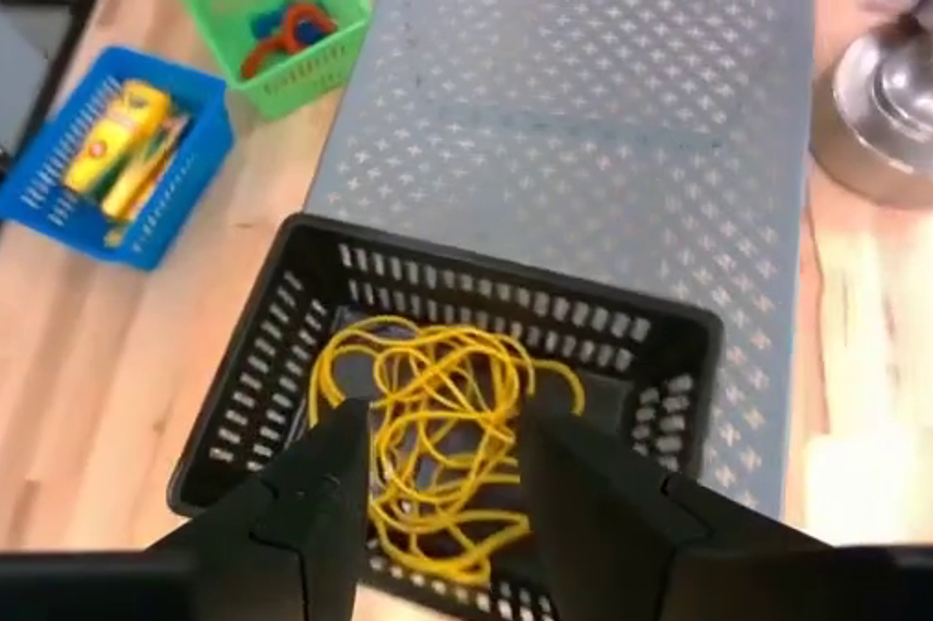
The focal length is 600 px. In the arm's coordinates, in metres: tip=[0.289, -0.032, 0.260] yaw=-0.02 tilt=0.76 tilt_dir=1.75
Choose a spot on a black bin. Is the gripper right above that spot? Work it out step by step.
Black bin: at (448, 452)
Spot straight below the gripper: (487, 503)
Offset right in the picture ≈ -0.014 m
Offset up in the picture ≈ 0.021 m
Picture right, in the arm's axes = (cos(yaw), sin(yaw)) = (cos(-0.02), sin(-0.02)) = (1.000, -0.020)
Picture up, in the arm's axes = (-sin(yaw), cos(yaw)) = (0.020, 1.000)
Move = offset right * picture right + offset up * picture up = -0.014 * (1.000, -0.020) + 0.021 * (0.020, 1.000) = (-0.014, 0.021) m
Target = tip + move = (0.289, -0.032) + (-0.014, 0.021) = (0.275, -0.011) m
Distance to move = sqrt((-0.014)^2 + 0.021^2) = 0.025 m
Lined up (within 0.02 m)? 0.025 >= 0.02, so no
